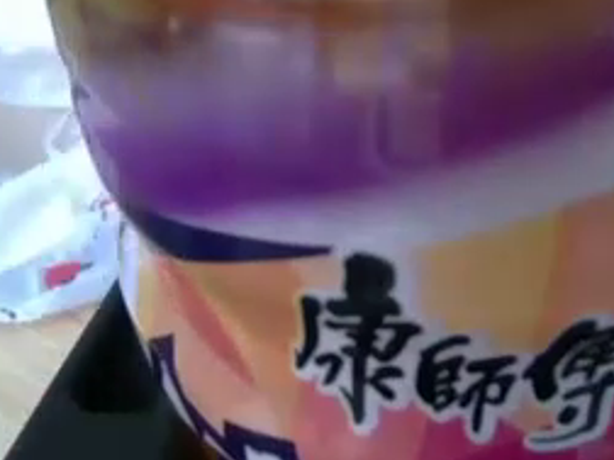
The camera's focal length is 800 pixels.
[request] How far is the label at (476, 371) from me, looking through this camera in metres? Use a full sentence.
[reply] Measured from the camera, the label at (476, 371) is 0.063 meters away.
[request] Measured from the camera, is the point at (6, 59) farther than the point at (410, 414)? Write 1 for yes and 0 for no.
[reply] 1
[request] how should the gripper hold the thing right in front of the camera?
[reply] Grip it around the sides with light, even pressure so it doesn't get squashed or slip.
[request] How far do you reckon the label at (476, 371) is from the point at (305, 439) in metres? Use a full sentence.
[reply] A straight line from the label at (476, 371) to the point at (305, 439) would be 0.017 meters long.
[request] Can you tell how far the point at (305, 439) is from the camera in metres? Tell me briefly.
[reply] The camera depth at the point at (305, 439) is 0.071 meters.
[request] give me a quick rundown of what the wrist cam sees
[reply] A bottle with a colorful wrapper fills most of the frame, very close to the camera and a bit blurry. There's a dark shape at the lower left, probably part of the gripper. Behind it on the left is some crinkled whitish plastic on a light tan surface.
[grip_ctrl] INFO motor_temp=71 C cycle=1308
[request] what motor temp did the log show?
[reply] 71 C
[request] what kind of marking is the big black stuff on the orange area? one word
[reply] Characters
